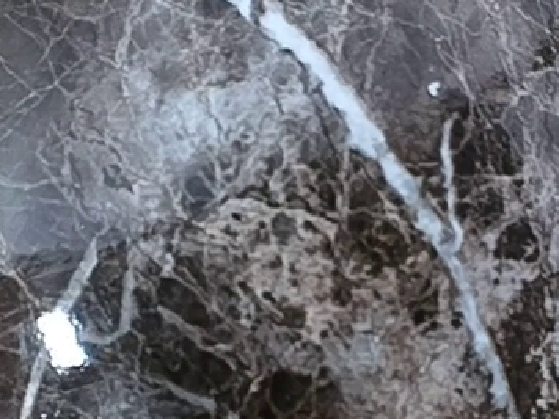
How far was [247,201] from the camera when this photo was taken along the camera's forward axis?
3.99 inches

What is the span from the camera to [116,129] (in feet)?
0.336

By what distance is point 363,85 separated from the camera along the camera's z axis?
104 mm

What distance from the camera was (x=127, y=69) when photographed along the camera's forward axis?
0.104 meters

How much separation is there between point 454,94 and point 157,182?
2.42 inches

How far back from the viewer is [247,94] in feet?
0.340

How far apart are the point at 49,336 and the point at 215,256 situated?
0.037 m

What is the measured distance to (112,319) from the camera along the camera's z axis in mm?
98

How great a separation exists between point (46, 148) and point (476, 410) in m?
0.101

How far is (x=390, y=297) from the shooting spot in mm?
100

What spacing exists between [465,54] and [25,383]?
0.370ft

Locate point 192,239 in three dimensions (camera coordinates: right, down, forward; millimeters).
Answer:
(-16, 5, 100)

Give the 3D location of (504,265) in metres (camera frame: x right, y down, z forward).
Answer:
(0.045, 0.011, 0.101)

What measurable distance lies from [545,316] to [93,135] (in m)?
0.098

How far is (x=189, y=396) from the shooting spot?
3.82 inches

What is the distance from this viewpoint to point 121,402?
0.317 feet

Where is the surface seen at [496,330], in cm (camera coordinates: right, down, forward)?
(4.3, 2.4, 9.9)
